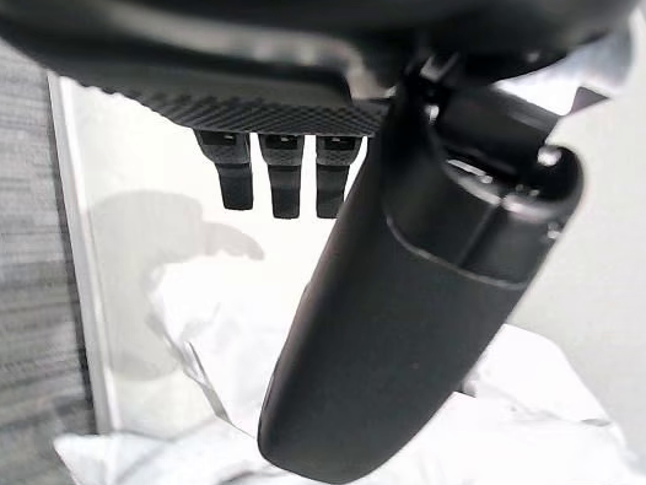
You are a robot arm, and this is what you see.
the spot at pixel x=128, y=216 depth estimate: 26.7 centimetres
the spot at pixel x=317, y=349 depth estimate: 7.4 centimetres
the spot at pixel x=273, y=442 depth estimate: 9.4 centimetres
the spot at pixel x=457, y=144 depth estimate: 5.6 centimetres
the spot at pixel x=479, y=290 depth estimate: 6.0 centimetres
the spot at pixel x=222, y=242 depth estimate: 28.6 centimetres
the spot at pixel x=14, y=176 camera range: 63.7 centimetres
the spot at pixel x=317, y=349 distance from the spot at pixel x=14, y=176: 78.4 centimetres
